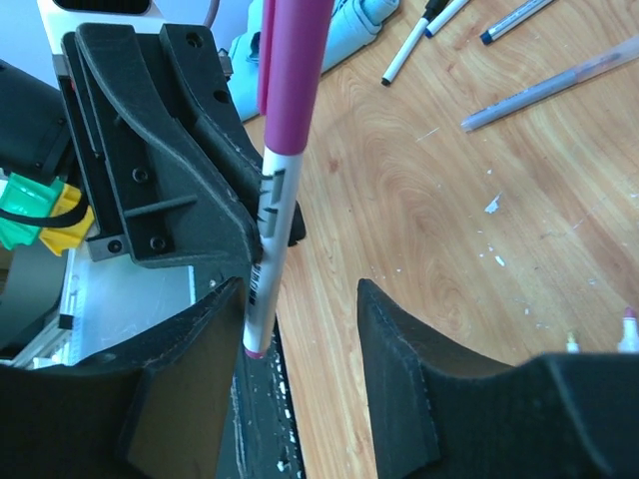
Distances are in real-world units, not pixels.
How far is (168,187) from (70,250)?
0.906 m

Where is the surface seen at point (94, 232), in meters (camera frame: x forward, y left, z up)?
(0.836, 0.482, 0.011)

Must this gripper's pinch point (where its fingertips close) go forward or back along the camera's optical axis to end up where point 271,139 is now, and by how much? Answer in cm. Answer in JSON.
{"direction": "back", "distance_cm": 5.3}

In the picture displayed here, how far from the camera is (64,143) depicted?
0.217 metres

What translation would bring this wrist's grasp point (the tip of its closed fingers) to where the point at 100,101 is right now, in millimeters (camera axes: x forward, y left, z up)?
(8, 82, 75)

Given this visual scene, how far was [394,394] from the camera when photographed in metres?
0.080

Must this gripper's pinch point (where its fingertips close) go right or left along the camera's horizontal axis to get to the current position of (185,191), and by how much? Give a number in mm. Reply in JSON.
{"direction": "left", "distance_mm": 42}

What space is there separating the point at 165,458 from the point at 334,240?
305 mm

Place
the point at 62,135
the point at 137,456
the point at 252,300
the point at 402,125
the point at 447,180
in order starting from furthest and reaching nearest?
the point at 402,125 > the point at 447,180 > the point at 62,135 > the point at 252,300 > the point at 137,456

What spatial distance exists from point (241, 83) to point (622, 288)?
46.5 cm

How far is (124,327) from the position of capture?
0.601m

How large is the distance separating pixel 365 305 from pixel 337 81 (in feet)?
1.250

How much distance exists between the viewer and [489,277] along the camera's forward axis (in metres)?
0.269

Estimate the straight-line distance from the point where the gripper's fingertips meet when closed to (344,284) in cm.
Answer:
20.4

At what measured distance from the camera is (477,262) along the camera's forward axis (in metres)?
0.278

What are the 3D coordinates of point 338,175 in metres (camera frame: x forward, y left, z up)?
(0.398, -0.023, 0.063)

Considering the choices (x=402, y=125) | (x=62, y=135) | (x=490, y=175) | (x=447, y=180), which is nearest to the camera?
(x=62, y=135)

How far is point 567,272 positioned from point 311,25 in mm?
235

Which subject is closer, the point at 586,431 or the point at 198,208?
the point at 586,431

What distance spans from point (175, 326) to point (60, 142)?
180 mm

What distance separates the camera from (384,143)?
0.371 metres

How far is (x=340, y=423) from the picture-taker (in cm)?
30.8

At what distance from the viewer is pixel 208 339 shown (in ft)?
0.329

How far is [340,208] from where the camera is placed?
38.2 centimetres

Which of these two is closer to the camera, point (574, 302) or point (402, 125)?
point (574, 302)

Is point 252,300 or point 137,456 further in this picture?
point 252,300

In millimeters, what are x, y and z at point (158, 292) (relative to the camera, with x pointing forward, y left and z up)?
(563, 230, -81)
